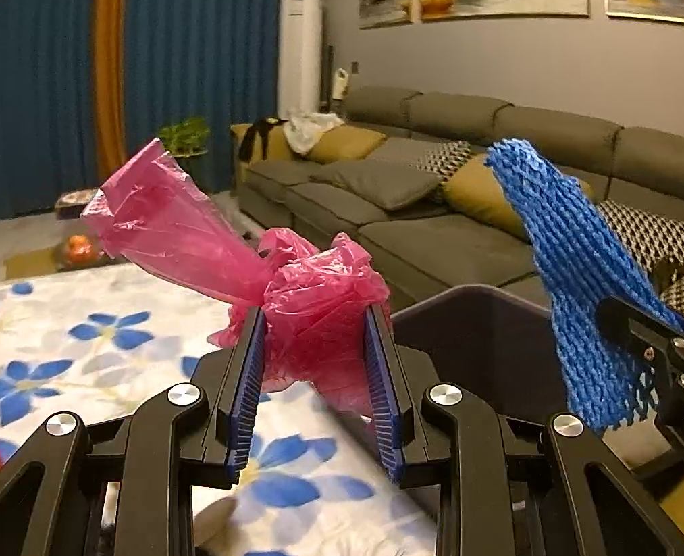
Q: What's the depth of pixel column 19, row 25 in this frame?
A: 187.3 cm
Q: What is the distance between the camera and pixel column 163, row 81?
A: 274.1 cm
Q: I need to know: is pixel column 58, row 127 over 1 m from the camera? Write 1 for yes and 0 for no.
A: 1
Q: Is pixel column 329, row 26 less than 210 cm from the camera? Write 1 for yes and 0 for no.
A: 0
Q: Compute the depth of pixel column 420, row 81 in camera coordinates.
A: 243.9 cm
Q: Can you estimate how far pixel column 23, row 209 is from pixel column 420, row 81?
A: 311.4 cm
